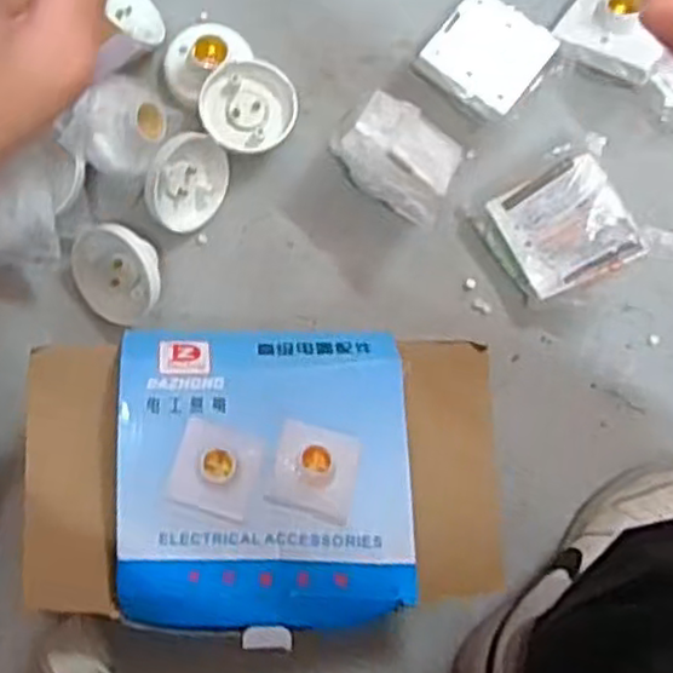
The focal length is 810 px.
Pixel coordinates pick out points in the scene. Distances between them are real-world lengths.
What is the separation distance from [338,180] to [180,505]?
0.295 meters

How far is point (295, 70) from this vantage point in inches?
27.13

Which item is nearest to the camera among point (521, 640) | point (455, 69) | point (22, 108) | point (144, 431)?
point (22, 108)

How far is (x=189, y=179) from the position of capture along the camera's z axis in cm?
62.9

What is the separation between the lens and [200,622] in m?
0.537

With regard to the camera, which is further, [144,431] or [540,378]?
[540,378]

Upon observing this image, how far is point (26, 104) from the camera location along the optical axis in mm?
167

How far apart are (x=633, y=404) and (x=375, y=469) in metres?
0.267

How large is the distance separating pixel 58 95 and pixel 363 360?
401mm

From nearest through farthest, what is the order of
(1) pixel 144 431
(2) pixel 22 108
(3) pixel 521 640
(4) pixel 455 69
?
(2) pixel 22 108
(1) pixel 144 431
(3) pixel 521 640
(4) pixel 455 69

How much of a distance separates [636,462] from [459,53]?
349mm

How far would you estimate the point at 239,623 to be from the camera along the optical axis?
1.777ft

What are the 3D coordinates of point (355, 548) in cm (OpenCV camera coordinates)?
(0.6, 12.5, 54.3)

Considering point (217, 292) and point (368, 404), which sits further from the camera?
point (217, 292)

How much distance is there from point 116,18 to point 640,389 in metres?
0.515

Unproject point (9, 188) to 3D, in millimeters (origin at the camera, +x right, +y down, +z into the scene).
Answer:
(-247, -110, 570)

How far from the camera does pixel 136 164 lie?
0.607m

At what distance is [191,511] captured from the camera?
52.5 centimetres

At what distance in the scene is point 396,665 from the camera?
0.660 metres

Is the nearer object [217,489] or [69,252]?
[217,489]

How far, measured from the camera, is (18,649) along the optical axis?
60.6 cm

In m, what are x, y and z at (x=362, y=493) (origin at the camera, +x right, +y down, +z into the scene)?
(0.011, 0.093, 0.546)

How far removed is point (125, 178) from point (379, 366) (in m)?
0.238
